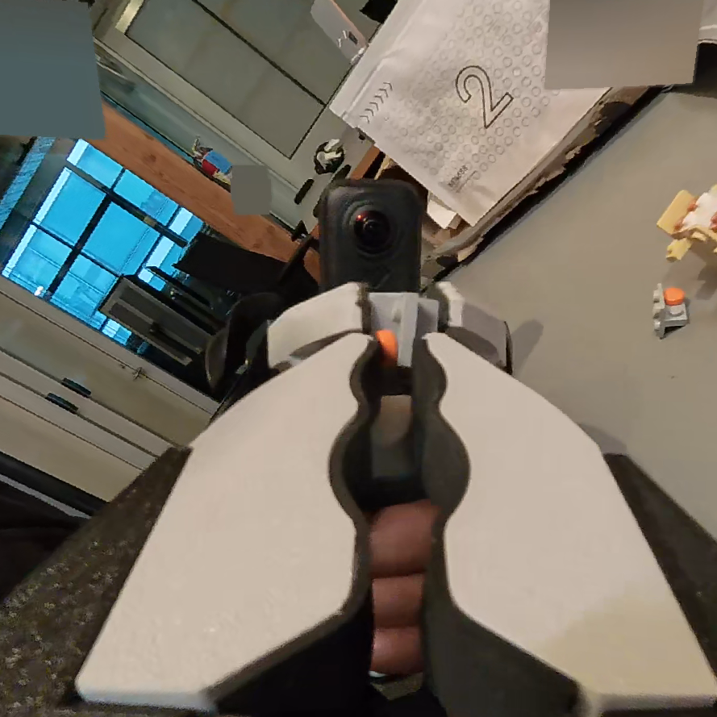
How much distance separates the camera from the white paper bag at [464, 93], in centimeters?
45.8 centimeters
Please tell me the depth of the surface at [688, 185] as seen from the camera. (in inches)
11.6 inches
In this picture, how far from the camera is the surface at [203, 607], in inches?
2.8 inches
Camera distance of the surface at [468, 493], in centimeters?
8.6 centimeters
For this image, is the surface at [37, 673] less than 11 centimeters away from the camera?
yes
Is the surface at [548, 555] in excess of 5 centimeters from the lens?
yes
